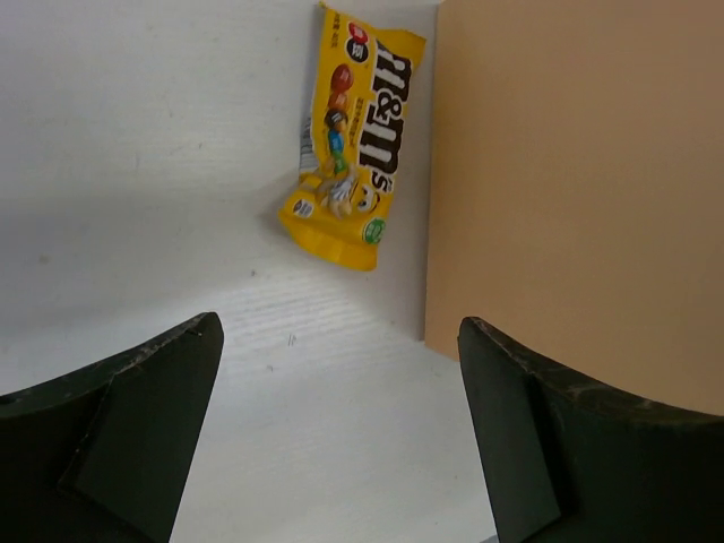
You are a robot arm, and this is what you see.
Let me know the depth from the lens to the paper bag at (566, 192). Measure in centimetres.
around 18.5 cm
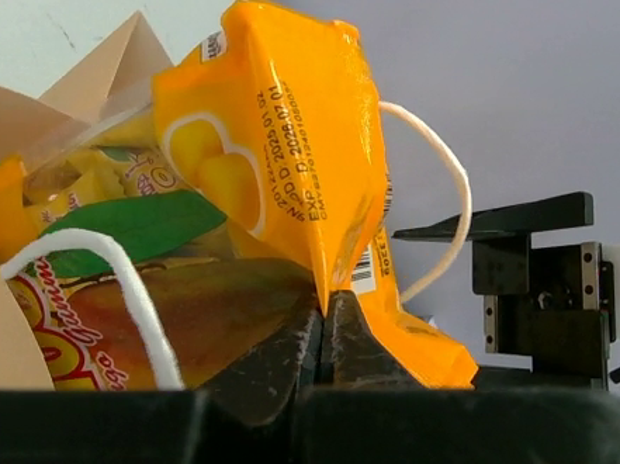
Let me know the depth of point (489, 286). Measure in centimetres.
around 38.4 cm
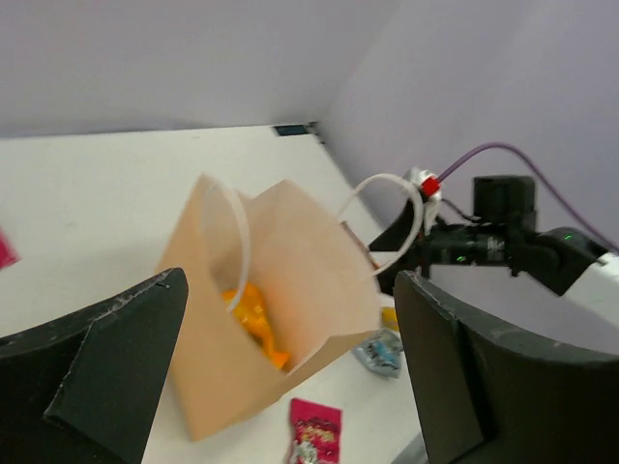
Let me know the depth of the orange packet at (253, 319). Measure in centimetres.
around 47.8 cm
